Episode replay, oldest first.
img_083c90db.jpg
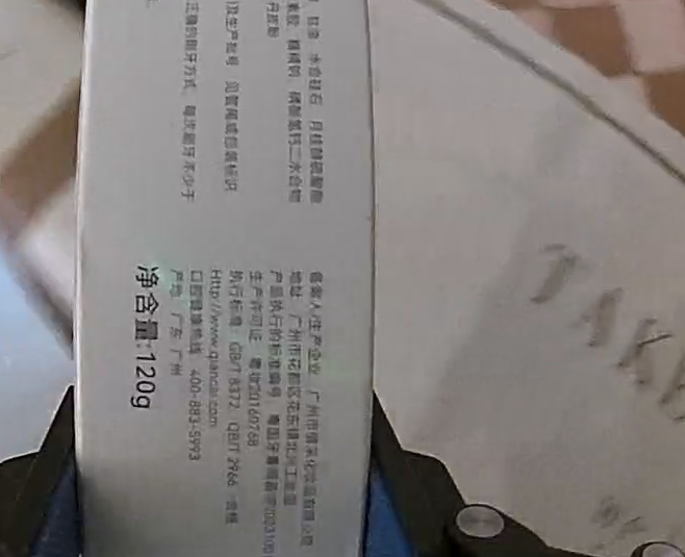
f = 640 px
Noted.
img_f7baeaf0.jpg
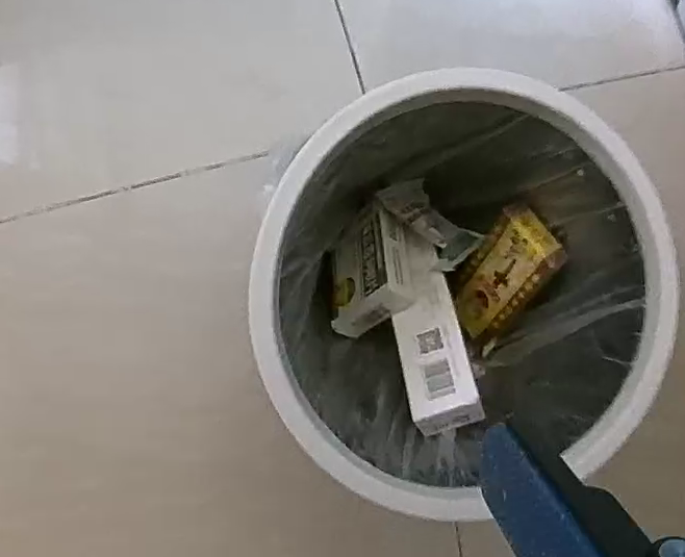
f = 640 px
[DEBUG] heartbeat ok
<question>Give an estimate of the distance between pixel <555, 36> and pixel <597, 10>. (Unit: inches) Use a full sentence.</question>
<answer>The estimated distance from pixel <597, 10> to pixel <555, 36> is 2.6 inches.</answer>
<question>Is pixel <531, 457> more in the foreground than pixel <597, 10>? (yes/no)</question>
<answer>Yes</answer>
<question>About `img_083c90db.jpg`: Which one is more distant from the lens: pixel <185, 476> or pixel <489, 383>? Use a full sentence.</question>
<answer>Given pixel <185, 476> and pixel <489, 383>, the farther one from the lens is pixel <489, 383>.</answer>
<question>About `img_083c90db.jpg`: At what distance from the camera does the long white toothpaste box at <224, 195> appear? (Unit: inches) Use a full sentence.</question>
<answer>The camera is separated from the long white toothpaste box at <224, 195> by 3.7 inches.</answer>
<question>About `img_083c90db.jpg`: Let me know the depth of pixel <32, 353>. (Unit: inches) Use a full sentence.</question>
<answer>Pixel <32, 353> is at a depth of 40.0 inches.</answer>
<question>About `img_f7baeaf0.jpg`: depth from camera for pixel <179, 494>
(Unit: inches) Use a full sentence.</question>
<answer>The scene depth at pixel <179, 494> is 22.9 inches.</answer>
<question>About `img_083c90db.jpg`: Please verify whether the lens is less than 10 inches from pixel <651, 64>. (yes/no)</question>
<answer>No</answer>
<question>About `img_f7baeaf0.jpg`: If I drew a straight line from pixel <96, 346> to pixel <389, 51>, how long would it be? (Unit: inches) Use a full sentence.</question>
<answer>The estimated distance from pixel <389, 51> to pixel <96, 346> is 16.0 inches.</answer>
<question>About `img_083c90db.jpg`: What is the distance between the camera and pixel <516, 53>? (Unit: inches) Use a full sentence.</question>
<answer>The z-distance from the camera to pixel <516, 53> is 13.8 inches.</answer>
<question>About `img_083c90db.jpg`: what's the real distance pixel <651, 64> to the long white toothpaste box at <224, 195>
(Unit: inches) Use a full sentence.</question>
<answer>The distance from pixel <651, 64> to the long white toothpaste box at <224, 195> is 14.5 inches.</answer>
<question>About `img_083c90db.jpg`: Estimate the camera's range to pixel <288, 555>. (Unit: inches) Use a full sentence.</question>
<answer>From the lens, pixel <288, 555> is about 3.7 inches away.</answer>
